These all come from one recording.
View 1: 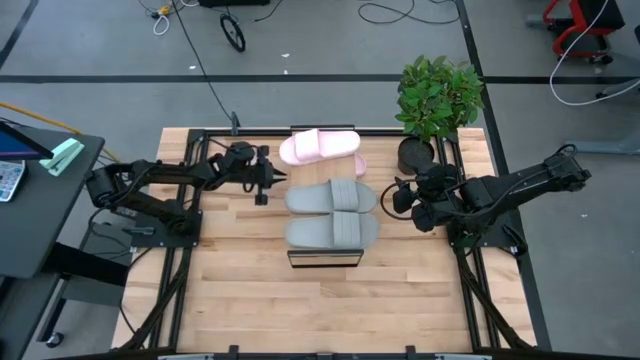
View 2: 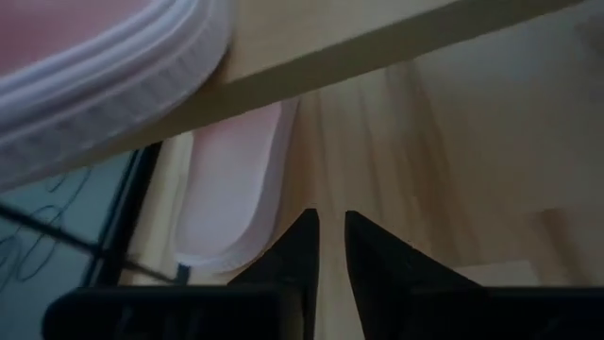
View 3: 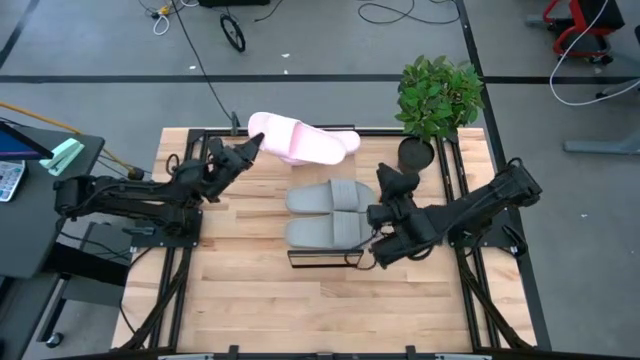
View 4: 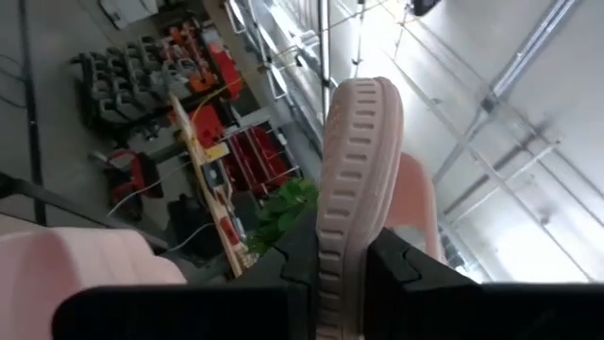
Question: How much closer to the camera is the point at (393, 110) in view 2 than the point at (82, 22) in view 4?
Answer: 140.6 inches

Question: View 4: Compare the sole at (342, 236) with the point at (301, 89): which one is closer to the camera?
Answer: The sole at (342, 236)

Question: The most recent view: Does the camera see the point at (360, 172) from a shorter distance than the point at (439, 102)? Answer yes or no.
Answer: Yes

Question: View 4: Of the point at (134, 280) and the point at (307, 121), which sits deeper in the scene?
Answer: The point at (307, 121)

